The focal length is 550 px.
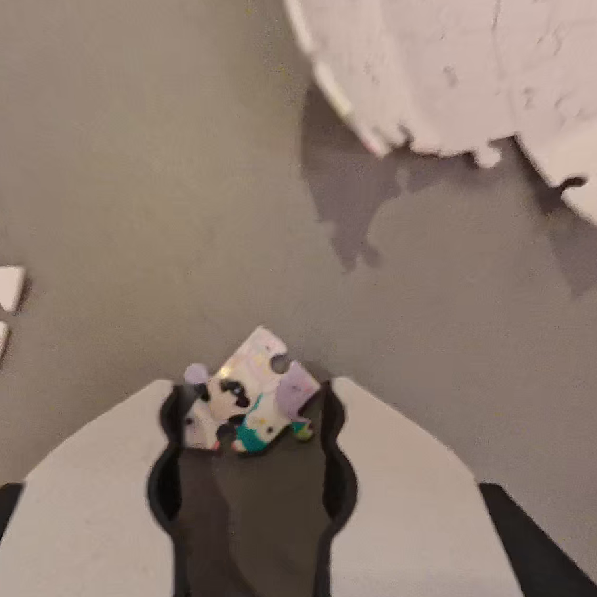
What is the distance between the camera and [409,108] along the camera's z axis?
0.151 metres

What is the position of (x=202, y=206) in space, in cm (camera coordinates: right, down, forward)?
(-2.7, -2.2, 15.5)

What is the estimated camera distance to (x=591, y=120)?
0.516ft

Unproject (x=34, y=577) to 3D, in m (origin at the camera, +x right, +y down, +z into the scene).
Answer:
(-0.037, 0.038, 0.066)

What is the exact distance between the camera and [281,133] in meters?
0.161

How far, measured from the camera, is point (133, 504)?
3.18 inches

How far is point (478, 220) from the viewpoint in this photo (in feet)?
0.523

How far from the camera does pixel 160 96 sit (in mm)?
160

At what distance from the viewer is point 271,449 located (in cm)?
14.0

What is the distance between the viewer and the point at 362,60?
0.469ft

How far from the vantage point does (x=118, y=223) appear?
15.2 cm
